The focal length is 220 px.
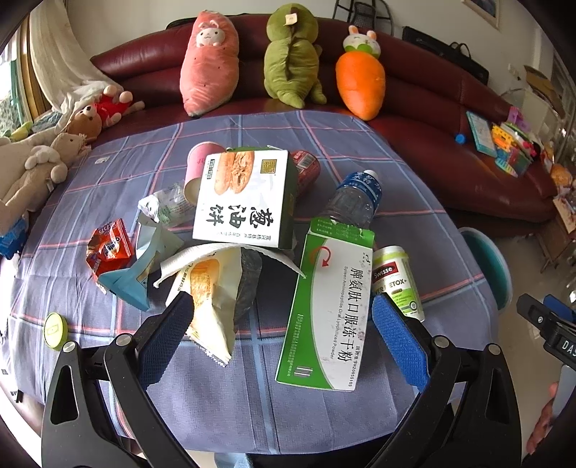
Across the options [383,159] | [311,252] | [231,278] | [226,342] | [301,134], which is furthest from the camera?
[301,134]

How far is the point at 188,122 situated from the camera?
1.734 feet

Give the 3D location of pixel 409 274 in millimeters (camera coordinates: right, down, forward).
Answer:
(138, 43, 207)

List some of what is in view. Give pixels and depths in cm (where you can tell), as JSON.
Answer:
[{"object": "red wrapper", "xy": [108, 248], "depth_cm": 21.8}, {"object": "dark wrapper", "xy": [248, 284]}, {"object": "clear water bottle", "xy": [355, 201]}, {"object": "big green-and-white medicine box", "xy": [328, 310], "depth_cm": 18.6}, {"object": "pink cup", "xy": [198, 169]}, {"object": "red can", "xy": [306, 169], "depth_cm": 31.4}]

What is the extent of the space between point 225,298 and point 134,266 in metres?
0.110

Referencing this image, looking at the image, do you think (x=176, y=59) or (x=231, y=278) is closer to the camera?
(x=231, y=278)

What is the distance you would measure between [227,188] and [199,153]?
4.90 inches

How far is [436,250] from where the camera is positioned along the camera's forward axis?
28.9 centimetres

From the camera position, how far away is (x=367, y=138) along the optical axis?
508 millimetres

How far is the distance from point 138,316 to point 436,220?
0.484 metres

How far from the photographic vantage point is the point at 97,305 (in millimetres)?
204

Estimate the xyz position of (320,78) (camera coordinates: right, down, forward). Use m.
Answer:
(0.174, -0.693, 0.798)

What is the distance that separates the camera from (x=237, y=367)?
0.613 ft

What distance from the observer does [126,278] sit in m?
0.187

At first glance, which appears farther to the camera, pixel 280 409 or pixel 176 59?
pixel 176 59

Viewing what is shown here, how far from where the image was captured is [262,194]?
20.8cm

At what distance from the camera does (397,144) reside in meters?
0.673

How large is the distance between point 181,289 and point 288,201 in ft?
0.446
